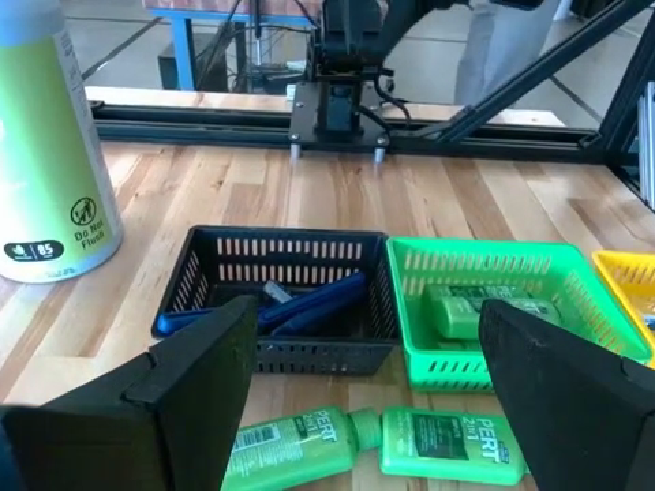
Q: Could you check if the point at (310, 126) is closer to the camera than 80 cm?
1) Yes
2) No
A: 1
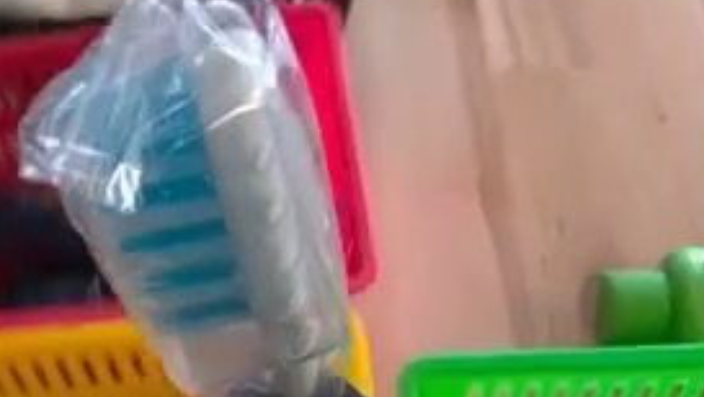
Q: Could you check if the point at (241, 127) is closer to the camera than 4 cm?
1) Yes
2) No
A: 2
